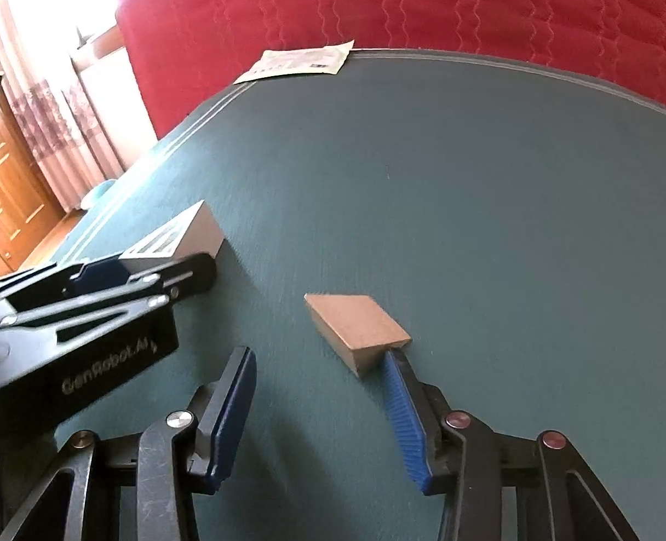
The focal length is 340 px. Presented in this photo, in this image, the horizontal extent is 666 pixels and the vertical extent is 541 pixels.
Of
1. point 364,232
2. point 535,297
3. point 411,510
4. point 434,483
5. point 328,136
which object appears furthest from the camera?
point 328,136

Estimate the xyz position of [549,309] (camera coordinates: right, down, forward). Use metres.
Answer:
(0.098, 0.018, 0.131)

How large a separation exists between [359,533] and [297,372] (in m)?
0.070

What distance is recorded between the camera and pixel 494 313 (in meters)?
0.136

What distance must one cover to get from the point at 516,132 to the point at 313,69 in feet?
0.821

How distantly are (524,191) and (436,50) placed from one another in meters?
0.296

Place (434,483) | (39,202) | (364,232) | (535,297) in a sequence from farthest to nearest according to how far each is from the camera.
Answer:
(39,202), (364,232), (535,297), (434,483)

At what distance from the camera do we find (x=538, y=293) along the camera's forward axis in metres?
0.137

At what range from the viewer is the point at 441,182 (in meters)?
0.194

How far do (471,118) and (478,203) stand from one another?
0.352ft

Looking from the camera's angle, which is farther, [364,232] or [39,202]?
[39,202]

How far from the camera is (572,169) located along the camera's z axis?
18.4 centimetres

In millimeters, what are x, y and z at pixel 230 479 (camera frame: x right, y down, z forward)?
(-38, 81, 109)

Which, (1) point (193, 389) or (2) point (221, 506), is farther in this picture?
(1) point (193, 389)

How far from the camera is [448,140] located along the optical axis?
0.222m

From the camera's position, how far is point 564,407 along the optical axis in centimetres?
10.3

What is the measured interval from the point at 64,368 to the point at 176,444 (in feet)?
0.118

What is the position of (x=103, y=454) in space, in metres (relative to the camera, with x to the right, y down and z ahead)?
(-0.057, 0.047, 0.061)

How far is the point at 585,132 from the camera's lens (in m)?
0.209

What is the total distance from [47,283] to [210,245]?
94 millimetres

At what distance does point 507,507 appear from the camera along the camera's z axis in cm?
8.5

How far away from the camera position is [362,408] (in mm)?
121

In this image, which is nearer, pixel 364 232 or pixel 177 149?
pixel 364 232
